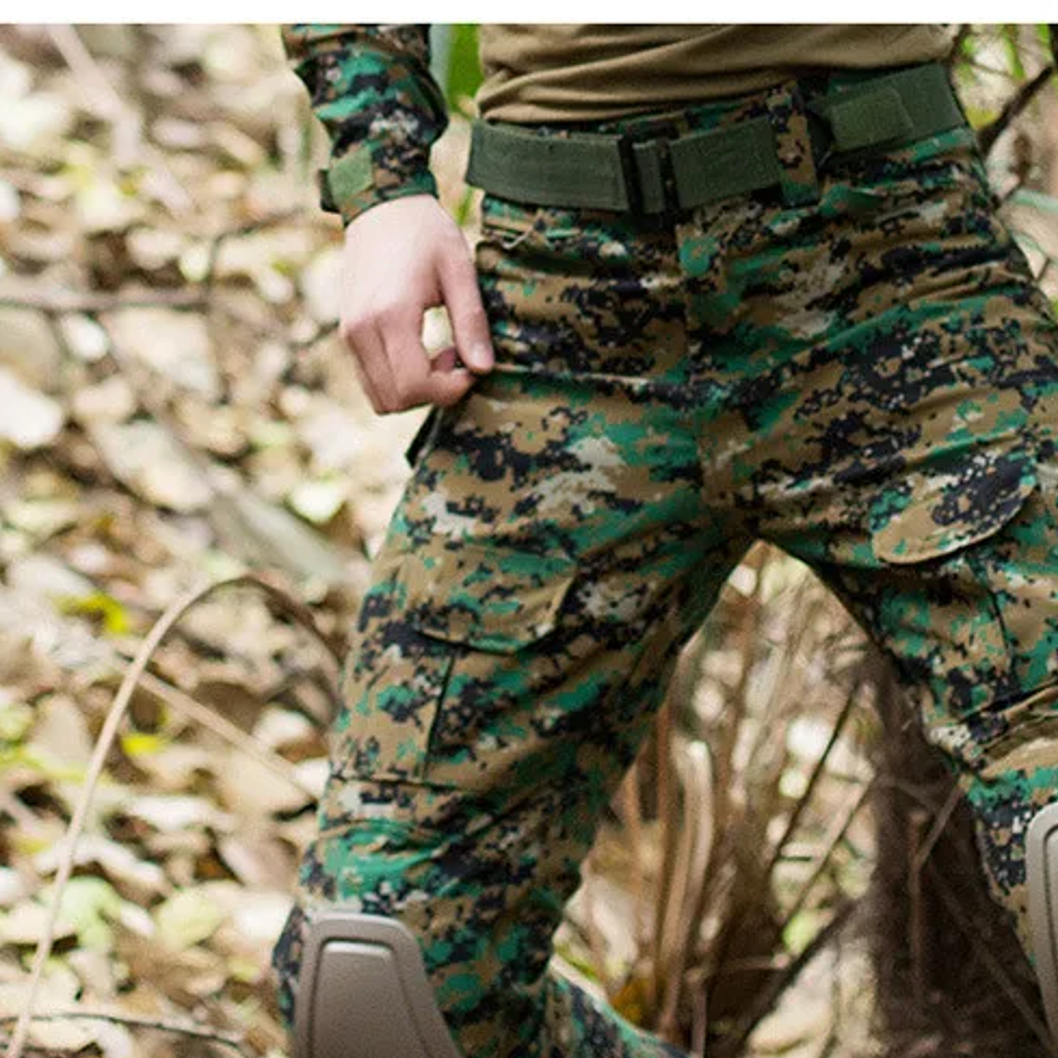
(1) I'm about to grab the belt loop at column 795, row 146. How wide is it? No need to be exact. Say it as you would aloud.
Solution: Two centimetres.
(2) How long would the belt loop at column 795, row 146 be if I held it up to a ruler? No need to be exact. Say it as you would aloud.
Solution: Eight centimetres.
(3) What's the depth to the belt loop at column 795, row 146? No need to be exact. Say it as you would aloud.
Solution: One hundred eighty-one centimetres.
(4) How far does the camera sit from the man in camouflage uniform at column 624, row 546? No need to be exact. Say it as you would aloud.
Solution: One hundred eighty-five centimetres.
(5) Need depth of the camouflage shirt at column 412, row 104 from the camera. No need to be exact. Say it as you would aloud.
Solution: One hundred ninety centimetres.
